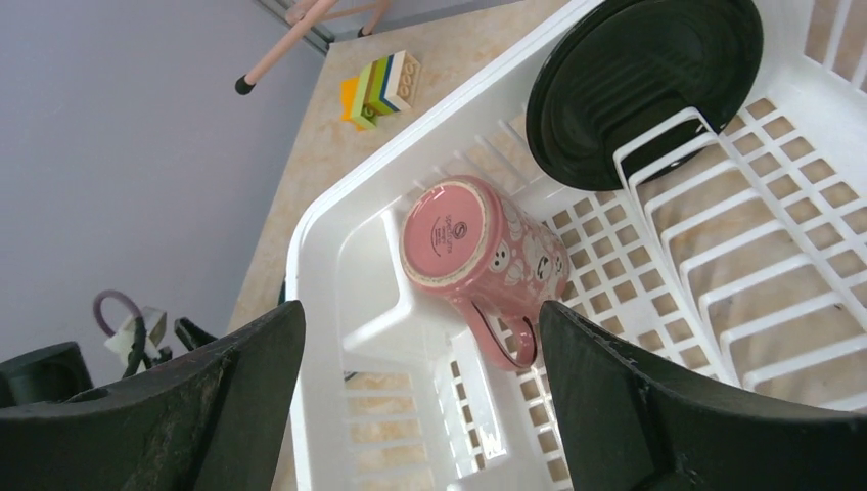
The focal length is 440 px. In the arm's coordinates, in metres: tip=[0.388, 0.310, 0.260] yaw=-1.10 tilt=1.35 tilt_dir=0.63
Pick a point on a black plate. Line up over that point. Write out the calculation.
Black plate: at (644, 82)
Where the gripper would land: (611, 383)
Offset right in the image ≈ 0.074 m
Offset up in the image ≈ 0.176 m
Image right, in the arm's axes = (cos(yaw), sin(yaw)) = (cos(-1.10), sin(-1.10)) = (0.454, -0.891)
Image up, in the arm's axes = (-sin(yaw), cos(yaw)) = (0.891, 0.454)
Move = offset right · image right + offset up · image up = 0.074 · (0.454, -0.891) + 0.176 · (0.891, 0.454) = (0.190, 0.014) m
Goal = tip + move = (0.388, 0.310) + (0.190, 0.014) = (0.578, 0.324) m
Distance to move = √(0.190² + 0.014²) = 0.191 m
Lined up before moving (within 0.02 m)? 0.191 ≥ 0.02, so no
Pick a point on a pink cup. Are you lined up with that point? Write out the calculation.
Pink cup: at (481, 240)
Where the gripper would land: (611, 383)
Offset right in the image ≈ -0.034 m
Offset up in the image ≈ 0.076 m
Image right, in the arm's axes = (cos(yaw), sin(yaw)) = (cos(-1.10), sin(-1.10)) = (0.454, -0.891)
Image up, in the arm's axes = (-sin(yaw), cos(yaw)) = (0.891, 0.454)
Move = offset right · image right + offset up · image up = -0.034 · (0.454, -0.891) + 0.076 · (0.891, 0.454) = (0.052, 0.065) m
Goal = tip + move = (0.388, 0.310) + (0.052, 0.065) = (0.440, 0.375) m
Distance to move = √(0.052² + 0.065²) = 0.083 m
Lined up (within 0.02 m)? 0.083 ≥ 0.02, so no
